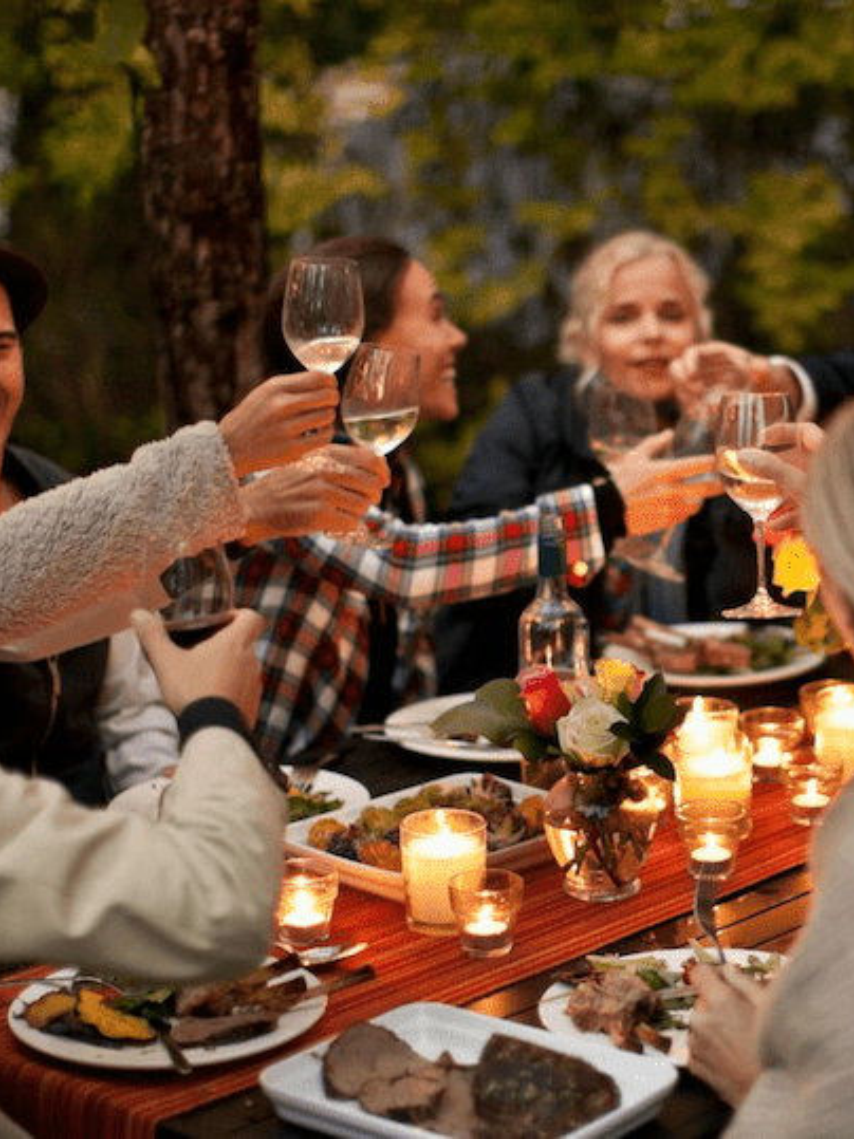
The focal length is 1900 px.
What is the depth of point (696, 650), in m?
3.77
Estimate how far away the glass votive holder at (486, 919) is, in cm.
230.3
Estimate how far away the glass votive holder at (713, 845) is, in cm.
248.6
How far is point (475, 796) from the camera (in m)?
2.66
